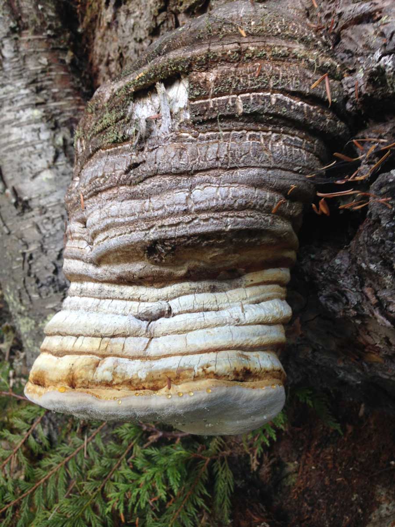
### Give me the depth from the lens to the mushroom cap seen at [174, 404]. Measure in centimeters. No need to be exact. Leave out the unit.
24

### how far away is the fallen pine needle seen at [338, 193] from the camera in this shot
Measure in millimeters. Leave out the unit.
276

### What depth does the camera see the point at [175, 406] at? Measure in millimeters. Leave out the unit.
244

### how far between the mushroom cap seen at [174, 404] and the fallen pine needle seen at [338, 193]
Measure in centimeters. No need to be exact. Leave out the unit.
15

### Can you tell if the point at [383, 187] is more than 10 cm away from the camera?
yes

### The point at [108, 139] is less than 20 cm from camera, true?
no

